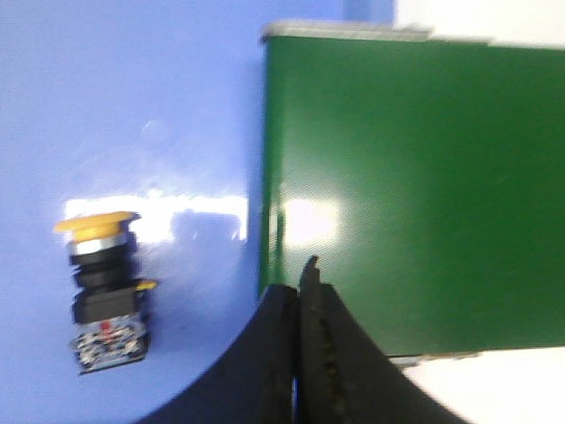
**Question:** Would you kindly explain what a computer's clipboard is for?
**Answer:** It temporarily holds copied or cut data so that it can be pasted elsewhere.

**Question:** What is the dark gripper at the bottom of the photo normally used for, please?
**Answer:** Gripping and picking up objects

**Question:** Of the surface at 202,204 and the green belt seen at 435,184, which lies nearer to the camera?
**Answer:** green belt seen at 435,184

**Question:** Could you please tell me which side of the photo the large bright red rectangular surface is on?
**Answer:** It's dark green, on the right

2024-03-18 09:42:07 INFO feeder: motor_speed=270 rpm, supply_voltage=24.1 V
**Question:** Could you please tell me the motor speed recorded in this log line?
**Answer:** The recorded motor speed is 270 rpm.

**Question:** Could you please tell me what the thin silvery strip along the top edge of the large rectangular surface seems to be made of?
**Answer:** Metal, it seems

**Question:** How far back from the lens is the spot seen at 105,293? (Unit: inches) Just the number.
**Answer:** 10.4

